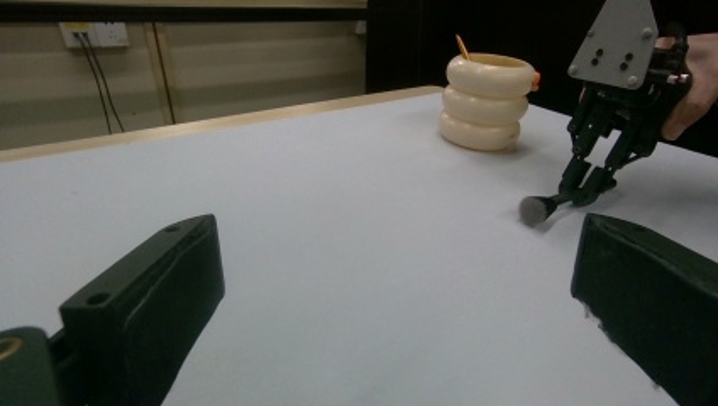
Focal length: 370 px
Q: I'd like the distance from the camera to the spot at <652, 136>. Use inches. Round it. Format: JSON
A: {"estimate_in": 12}
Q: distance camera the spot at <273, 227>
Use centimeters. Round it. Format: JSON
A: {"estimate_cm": 29}
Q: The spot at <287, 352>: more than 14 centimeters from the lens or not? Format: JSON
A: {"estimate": true}
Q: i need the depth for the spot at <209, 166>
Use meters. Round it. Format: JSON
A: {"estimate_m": 0.37}
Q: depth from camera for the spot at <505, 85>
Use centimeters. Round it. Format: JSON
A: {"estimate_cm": 40}
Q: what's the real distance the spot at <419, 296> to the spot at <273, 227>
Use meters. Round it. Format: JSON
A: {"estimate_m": 0.13}
